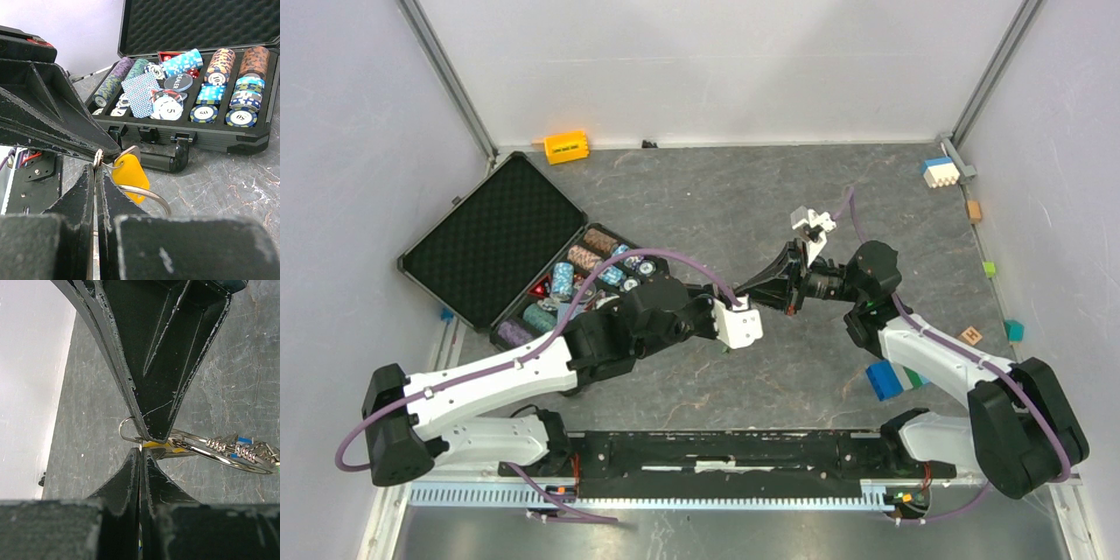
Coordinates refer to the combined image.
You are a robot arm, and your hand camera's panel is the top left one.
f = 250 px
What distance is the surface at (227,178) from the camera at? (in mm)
386 mm
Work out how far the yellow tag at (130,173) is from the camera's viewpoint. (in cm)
16.6 cm
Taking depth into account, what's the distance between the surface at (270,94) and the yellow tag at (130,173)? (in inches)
12.3 in
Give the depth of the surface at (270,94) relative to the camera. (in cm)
39.7 cm
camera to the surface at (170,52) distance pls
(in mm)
529 mm
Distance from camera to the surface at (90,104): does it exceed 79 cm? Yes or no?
no
